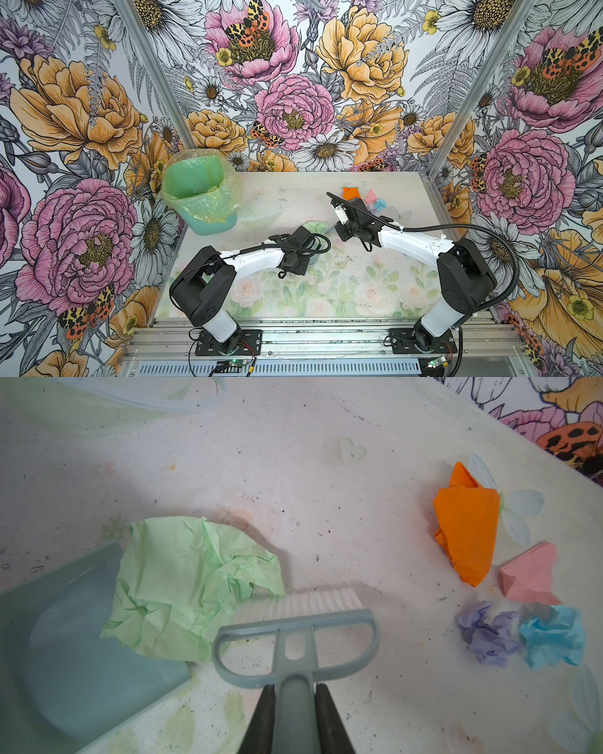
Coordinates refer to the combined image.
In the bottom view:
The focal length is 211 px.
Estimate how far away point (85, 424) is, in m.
0.217
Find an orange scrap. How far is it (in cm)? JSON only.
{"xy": [464, 524], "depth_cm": 20.4}
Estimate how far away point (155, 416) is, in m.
0.228
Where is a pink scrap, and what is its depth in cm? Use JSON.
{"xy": [528, 575], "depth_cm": 22.7}
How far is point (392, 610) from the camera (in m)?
0.208
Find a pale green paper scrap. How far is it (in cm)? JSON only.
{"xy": [192, 589], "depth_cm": 16.1}
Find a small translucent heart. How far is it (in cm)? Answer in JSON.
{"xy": [352, 453], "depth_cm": 24.5}
